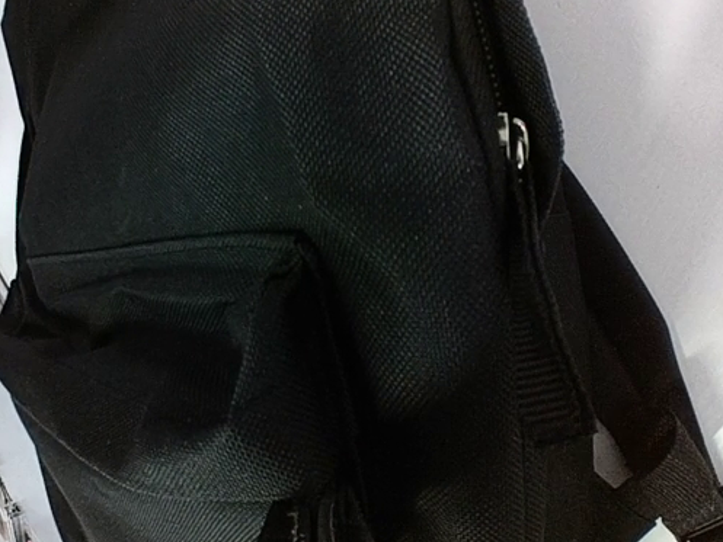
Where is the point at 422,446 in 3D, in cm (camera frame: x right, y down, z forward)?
(1.2, 3.3, 9.0)

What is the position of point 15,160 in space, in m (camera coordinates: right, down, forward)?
(-0.358, -0.113, 0.425)

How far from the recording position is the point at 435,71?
0.080m

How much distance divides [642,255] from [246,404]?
0.146m

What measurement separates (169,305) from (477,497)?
0.311 ft

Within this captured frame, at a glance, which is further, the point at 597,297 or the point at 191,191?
the point at 597,297

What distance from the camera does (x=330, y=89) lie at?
88 millimetres

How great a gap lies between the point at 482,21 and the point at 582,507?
14.0 cm

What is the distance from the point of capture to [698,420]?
15.9 centimetres

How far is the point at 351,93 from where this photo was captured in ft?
0.284

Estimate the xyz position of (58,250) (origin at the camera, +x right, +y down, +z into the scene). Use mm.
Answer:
(-121, -7, 175)

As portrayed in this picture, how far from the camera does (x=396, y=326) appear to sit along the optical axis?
3.51 inches

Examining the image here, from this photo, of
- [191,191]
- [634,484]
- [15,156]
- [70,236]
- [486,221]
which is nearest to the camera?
[486,221]

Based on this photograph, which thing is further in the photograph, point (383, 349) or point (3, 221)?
point (3, 221)

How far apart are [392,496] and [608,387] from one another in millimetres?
107

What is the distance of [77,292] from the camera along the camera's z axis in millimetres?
169

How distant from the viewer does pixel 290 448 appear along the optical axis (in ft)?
0.281

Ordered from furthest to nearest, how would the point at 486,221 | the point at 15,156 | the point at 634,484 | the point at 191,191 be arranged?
the point at 15,156
the point at 634,484
the point at 191,191
the point at 486,221

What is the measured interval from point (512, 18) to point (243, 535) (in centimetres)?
12.4

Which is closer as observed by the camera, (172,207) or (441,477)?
(441,477)

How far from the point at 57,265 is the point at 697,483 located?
0.835 ft

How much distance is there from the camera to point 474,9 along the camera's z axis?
81 mm

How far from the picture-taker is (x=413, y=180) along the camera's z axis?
8.4cm
